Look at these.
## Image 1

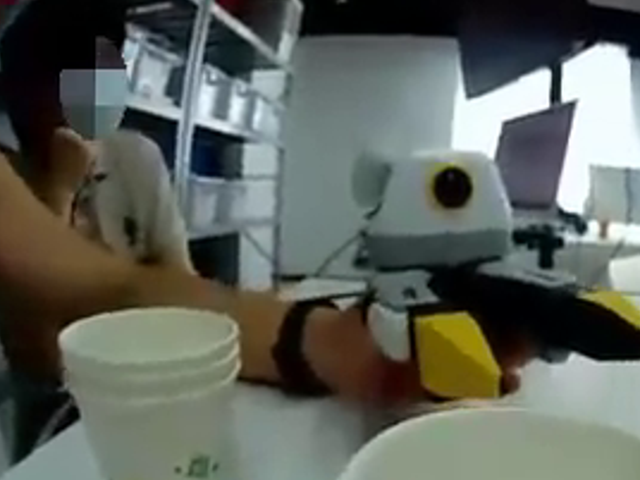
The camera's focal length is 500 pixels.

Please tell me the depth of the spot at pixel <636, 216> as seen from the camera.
Its depth is about 3.70 m.

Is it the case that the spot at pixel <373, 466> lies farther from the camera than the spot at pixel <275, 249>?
no

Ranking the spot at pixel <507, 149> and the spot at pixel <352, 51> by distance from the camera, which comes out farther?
My answer is the spot at pixel <352, 51>.

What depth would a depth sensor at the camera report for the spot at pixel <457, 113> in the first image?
4.31 m from the camera.

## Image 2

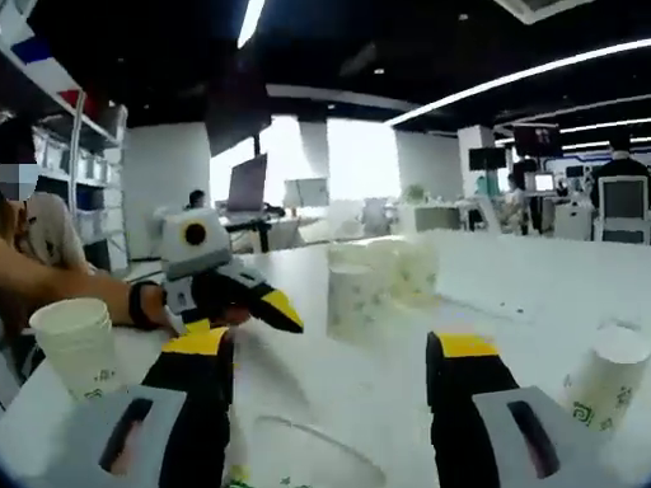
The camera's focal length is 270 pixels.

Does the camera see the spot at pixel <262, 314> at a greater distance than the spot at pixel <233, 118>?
no

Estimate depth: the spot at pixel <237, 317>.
The spot at pixel <237, 317> sits about 0.29 m away.

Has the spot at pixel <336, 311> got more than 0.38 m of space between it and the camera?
no

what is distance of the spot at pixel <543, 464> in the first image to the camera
I'd say 0.09 m.

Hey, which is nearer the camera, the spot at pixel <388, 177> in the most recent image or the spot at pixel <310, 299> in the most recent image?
The spot at pixel <310, 299> in the most recent image is nearer.

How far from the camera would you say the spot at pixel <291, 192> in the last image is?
Looks like 4.42 m.

